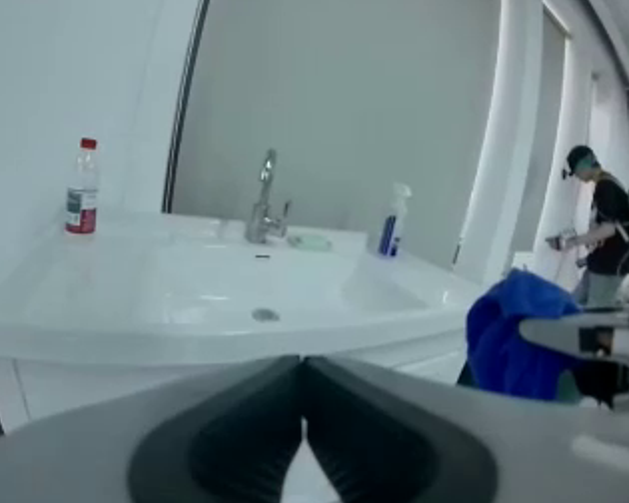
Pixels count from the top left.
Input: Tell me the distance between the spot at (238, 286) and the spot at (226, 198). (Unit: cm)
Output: 54cm
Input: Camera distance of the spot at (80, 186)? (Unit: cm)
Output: 49cm
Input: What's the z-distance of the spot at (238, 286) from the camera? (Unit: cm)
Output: 52cm
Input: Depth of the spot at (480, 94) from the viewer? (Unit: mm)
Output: 1360mm
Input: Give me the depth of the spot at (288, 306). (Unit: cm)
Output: 49cm
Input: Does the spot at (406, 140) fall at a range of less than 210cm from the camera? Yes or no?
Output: yes
